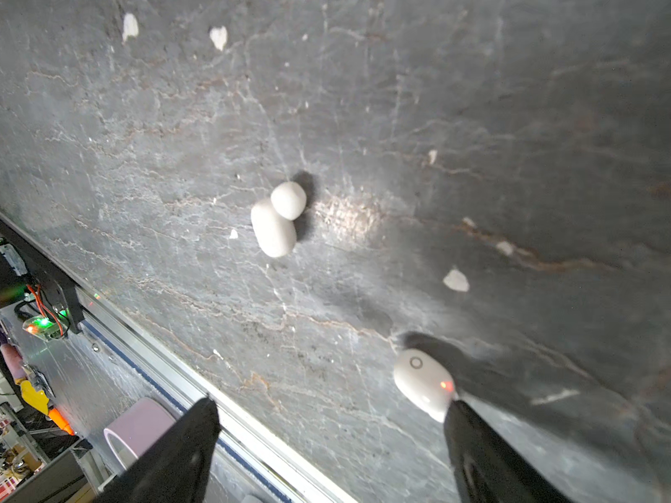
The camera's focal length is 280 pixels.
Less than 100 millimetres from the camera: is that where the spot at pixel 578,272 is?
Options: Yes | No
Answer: Yes
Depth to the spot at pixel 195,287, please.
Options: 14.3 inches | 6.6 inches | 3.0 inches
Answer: 6.6 inches
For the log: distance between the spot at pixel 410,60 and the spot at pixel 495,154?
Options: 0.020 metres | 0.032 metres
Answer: 0.032 metres
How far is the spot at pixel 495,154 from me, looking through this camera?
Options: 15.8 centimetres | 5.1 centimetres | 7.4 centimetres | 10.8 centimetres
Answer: 7.4 centimetres
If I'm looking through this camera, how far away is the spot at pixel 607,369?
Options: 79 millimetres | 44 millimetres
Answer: 79 millimetres
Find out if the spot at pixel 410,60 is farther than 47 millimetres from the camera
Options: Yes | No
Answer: Yes
